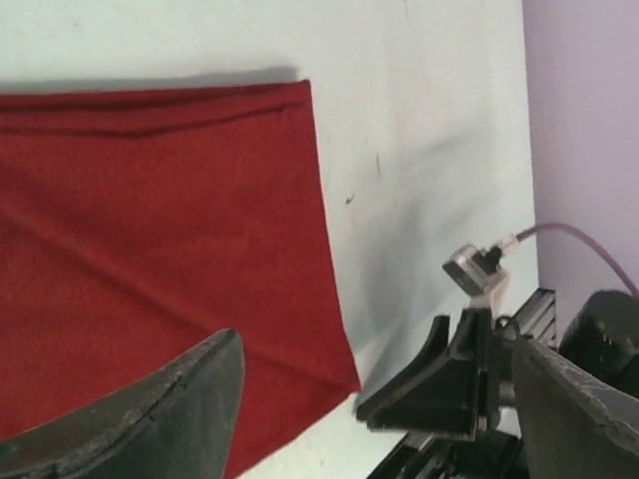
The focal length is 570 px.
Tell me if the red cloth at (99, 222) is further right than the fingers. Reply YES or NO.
NO

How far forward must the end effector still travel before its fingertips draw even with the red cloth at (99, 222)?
Approx. 127 mm.

